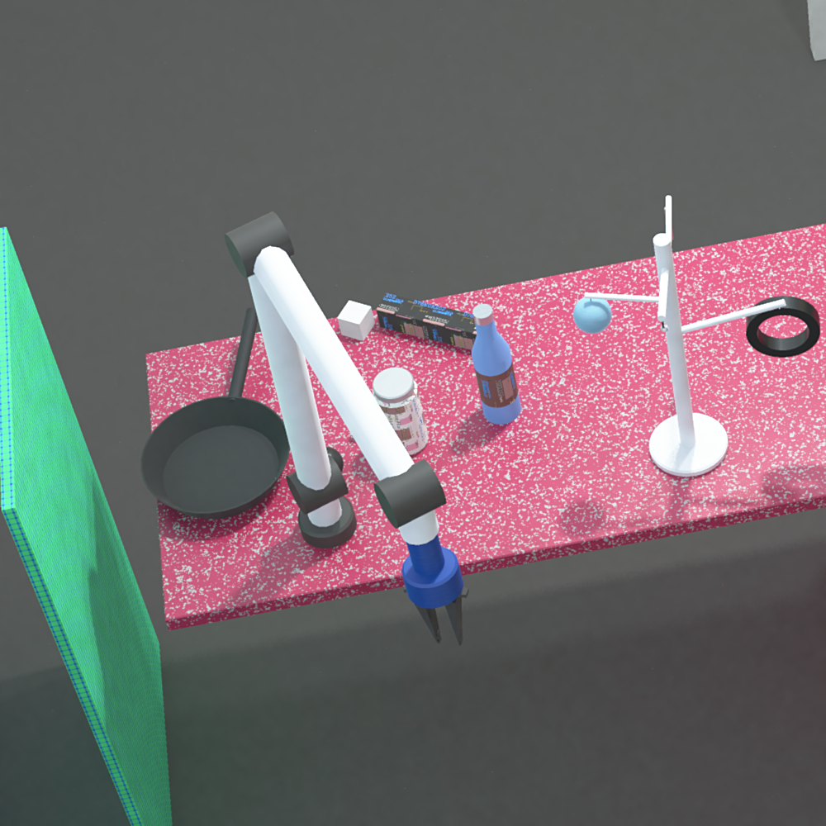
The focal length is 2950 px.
[request] need distance the surface at (194,481) to the box seen at (427,320)
A. 1.53 m B. 0.84 m C. 0.46 m
[reply] C
[request] need distance the jar seen at (401,406) to the bottle seen at (494,370)
A. 0.03 m B. 0.07 m C. 0.15 m
[reply] C
[request] need distance the surface at (173,301) to the surface at (236,401)
A. 0.42 m B. 0.75 m C. 2.43 m D. 1.35 m
[reply] D
[request] need distance the surface at (703,448) to the surface at (673,539)
A. 0.59 m B. 0.91 m
[reply] B
[request] need distance the surface at (483,669) to the surface at (82,685)
A. 0.97 m B. 0.39 m C. 0.62 m D. 1.52 m
[reply] A
